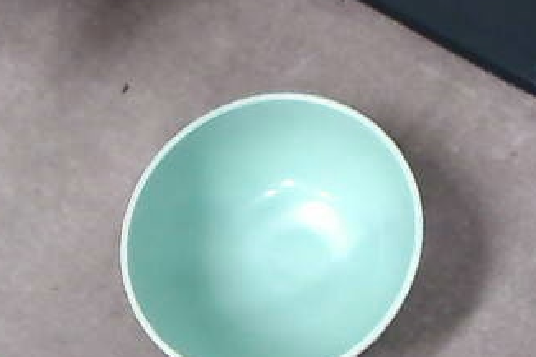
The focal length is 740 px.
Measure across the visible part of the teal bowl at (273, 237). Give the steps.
True size ≈ 12.2 cm
Edge pixels: (122, 240), (421, 240)
Apparent size = 421 - 122 = 299 px
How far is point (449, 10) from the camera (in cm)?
35.4
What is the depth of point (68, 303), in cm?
36.7
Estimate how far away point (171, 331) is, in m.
0.295
